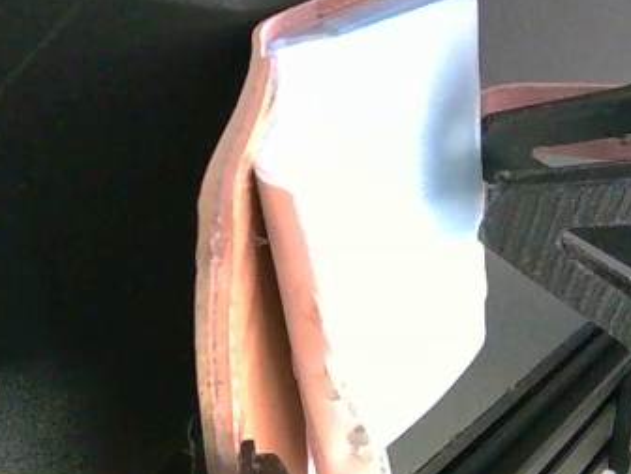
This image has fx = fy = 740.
[request] What's the depth of the spot at pixel column 166, row 170 in this frame?
[reply] 5.0 in
[request] what depth is the spot at pixel column 536, row 252 at
[reply] 6.2 in
[request] Report the depth value at the spot at pixel column 609, row 205.
[reply] 5.9 in
[request] Can you tell how far the spot at pixel column 290, row 170 is from the camera?
[reply] 4.8 in
[request] Guess how far the spot at pixel column 299, row 136 is from the lens.
[reply] 5.3 in
[request] Find the depth of the spot at pixel column 136, row 98.
[reply] 4.7 in
[request] Quick one: depth of the spot at pixel column 547, row 426?
[reply] 12.8 in
